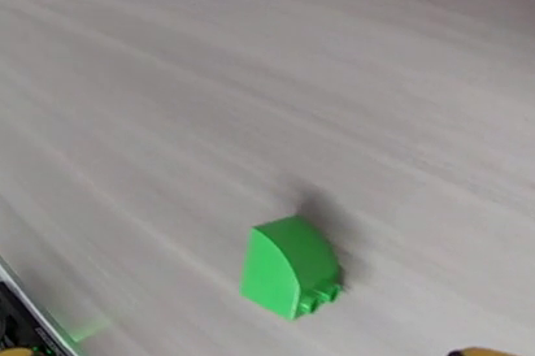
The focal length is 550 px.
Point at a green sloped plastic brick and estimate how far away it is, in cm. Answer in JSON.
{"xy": [290, 274], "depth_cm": 20.8}
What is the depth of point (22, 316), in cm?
39.7
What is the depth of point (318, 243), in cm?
22.8
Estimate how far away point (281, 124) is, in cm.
24.8
